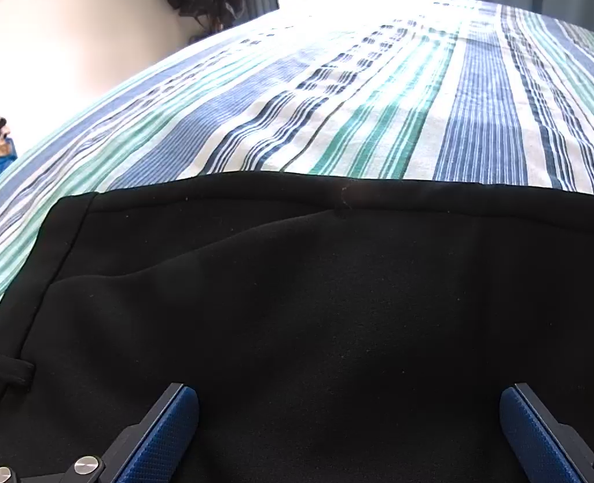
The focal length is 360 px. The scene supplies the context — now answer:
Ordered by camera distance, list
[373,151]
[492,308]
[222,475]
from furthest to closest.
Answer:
[373,151] > [492,308] > [222,475]

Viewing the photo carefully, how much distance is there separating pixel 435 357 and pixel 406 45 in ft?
1.398

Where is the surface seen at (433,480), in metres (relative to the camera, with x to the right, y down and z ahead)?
(0.035, 0.064, 0.076)

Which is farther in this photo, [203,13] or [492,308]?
[203,13]

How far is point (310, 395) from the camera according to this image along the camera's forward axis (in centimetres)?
9.7

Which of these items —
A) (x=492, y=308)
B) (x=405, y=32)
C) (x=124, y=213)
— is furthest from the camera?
(x=405, y=32)

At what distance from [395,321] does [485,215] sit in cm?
6.6

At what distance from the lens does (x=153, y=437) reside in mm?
76

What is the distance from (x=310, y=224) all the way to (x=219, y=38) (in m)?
0.604

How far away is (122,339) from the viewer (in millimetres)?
116

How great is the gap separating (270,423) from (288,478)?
17 millimetres

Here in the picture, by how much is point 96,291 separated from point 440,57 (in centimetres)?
40.5

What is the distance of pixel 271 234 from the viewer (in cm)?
14.1

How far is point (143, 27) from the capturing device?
1670mm

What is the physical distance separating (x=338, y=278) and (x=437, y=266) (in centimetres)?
3.6

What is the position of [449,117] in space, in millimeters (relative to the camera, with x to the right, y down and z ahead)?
(103, -90, 225)

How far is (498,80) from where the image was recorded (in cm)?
29.4

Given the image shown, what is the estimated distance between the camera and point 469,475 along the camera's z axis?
0.074 meters

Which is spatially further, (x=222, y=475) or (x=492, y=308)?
(x=492, y=308)

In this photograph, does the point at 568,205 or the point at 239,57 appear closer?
the point at 568,205

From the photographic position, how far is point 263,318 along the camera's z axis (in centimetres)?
11.5

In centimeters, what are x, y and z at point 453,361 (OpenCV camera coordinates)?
(4.7, 3.6, 9.7)

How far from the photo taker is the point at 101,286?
0.437 ft
